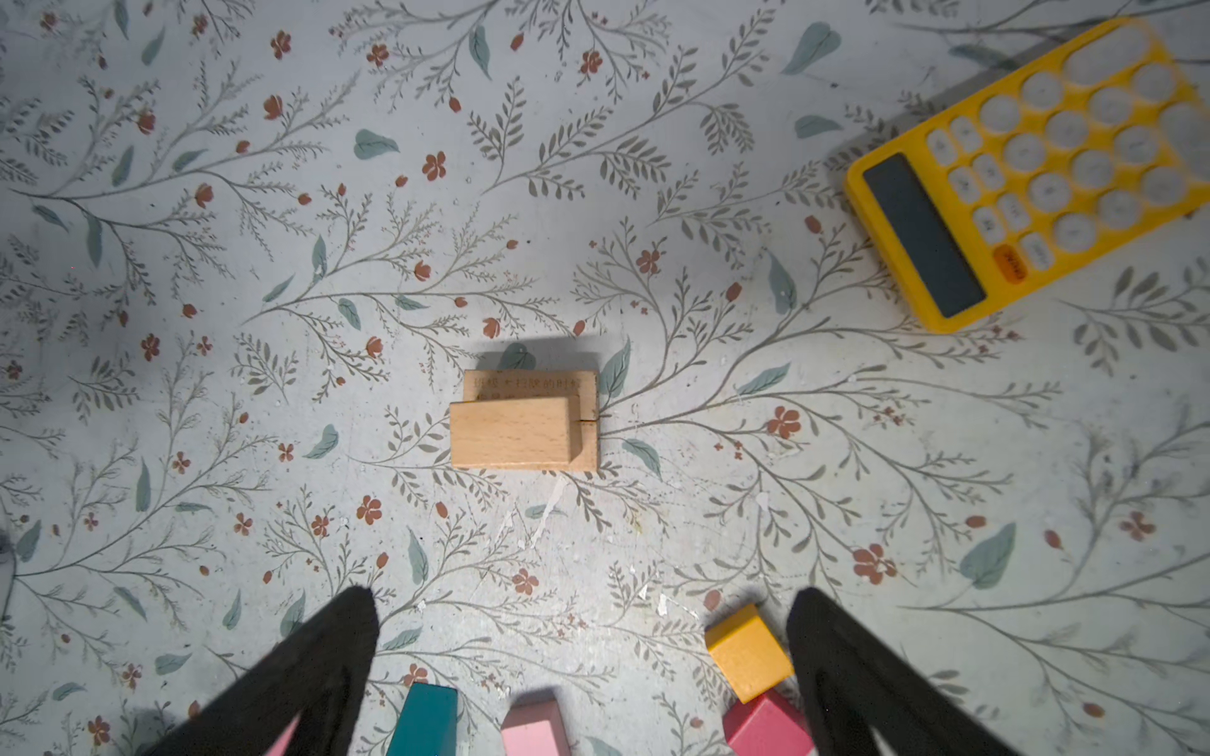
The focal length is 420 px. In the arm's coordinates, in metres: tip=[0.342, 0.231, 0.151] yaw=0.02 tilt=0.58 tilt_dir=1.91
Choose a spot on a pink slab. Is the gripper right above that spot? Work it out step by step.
Pink slab: pixel (531, 731)
Spot straight below the gripper: (631, 489)
Offset right in the image ≈ -0.052 m
Offset up in the image ≈ -0.116 m
Image right, in the arm's axes = (cos(yaw), sin(yaw)) = (cos(0.02), sin(0.02)) = (1.000, 0.020)
Image up, in the arm's axes = (-sin(yaw), cos(yaw)) = (-0.020, 1.000)
Move = offset right · image right + offset up · image up = -0.052 · (1.000, 0.020) + (-0.116) · (-0.020, 1.000) = (-0.050, -0.117) m
Goal = tip + move = (0.342, 0.231) + (-0.050, -0.117) = (0.292, 0.114) m
Distance to move = √((-0.050)² + (-0.117)²) = 0.127 m
Lined up (within 0.02 m)? 0.127 ≥ 0.02, so no
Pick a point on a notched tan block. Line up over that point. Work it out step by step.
Notched tan block: pixel (506, 434)
Spot straight below the gripper: (631, 489)
Offset right in the image ≈ -0.054 m
Offset up in the image ≈ 0.030 m
Image right, in the arm's axes = (cos(yaw), sin(yaw)) = (cos(0.02), sin(0.02)) = (1.000, 0.020)
Image up, in the arm's axes = (-sin(yaw), cos(yaw)) = (-0.020, 1.000)
Move = offset right · image right + offset up · image up = -0.054 · (1.000, 0.020) + 0.030 · (-0.020, 1.000) = (-0.055, 0.029) m
Goal = tip + move = (0.342, 0.231) + (-0.055, 0.029) = (0.287, 0.260) m
Distance to move = √((-0.055)² + 0.029²) = 0.062 m
Lined up before moving (within 0.02 m)? 0.062 ≥ 0.02, so no
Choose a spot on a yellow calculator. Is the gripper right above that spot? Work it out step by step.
Yellow calculator: pixel (1069, 159)
Spot straight below the gripper: (631, 489)
Offset right in the image ≈ 0.198 m
Offset up in the image ≈ 0.143 m
Image right, in the arm's axes = (cos(yaw), sin(yaw)) = (cos(0.02), sin(0.02)) = (1.000, 0.020)
Image up, in the arm's axes = (-sin(yaw), cos(yaw)) = (-0.020, 1.000)
Move = offset right · image right + offset up · image up = 0.198 · (1.000, 0.020) + 0.143 · (-0.020, 1.000) = (0.195, 0.147) m
Goal = tip + move = (0.342, 0.231) + (0.195, 0.147) = (0.537, 0.378) m
Distance to move = √(0.195² + 0.147²) = 0.244 m
Lined up (within 0.02 m)? 0.244 ≥ 0.02, so no
